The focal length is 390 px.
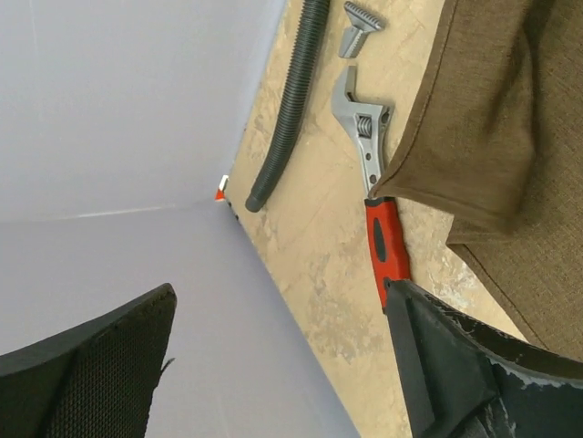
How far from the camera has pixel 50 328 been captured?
1.484 feet

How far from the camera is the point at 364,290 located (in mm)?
392

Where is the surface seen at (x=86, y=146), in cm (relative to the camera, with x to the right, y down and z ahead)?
(-25.3, -8.9, 49.1)

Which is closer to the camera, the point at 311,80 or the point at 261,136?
the point at 311,80

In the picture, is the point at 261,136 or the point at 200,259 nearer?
the point at 261,136

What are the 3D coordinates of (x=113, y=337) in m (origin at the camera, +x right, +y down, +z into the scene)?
(-0.044, 0.029, 0.099)

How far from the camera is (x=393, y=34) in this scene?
32.0 centimetres

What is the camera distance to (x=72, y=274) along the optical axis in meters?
0.505

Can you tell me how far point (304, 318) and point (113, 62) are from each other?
36.3 cm

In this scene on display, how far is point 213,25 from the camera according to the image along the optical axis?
0.445m

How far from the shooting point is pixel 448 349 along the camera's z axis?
94 millimetres

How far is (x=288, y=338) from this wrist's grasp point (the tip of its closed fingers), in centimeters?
40.6

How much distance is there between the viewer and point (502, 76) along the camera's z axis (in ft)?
0.767

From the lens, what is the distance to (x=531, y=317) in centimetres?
26.0

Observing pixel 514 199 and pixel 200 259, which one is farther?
pixel 200 259

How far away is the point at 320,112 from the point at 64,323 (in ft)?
1.241

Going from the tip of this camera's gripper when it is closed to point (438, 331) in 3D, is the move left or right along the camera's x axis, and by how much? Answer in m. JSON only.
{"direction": "right", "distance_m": 0.040}

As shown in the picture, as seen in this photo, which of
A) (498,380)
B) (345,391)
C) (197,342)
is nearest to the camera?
(498,380)

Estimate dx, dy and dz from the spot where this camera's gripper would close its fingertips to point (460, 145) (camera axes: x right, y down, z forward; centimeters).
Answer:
(11.7, -7.7, 11.5)

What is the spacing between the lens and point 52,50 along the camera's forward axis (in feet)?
1.293

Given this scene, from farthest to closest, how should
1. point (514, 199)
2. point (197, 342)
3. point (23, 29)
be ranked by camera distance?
point (197, 342), point (23, 29), point (514, 199)

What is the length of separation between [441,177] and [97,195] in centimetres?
47.2

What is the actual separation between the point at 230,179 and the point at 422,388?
0.530m

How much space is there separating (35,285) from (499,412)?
1.771ft

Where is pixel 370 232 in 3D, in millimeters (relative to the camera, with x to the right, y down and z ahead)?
(72, 12, 353)

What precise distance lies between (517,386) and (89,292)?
525mm

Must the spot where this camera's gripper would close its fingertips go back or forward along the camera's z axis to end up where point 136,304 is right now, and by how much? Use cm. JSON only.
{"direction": "back", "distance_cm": 3.1}
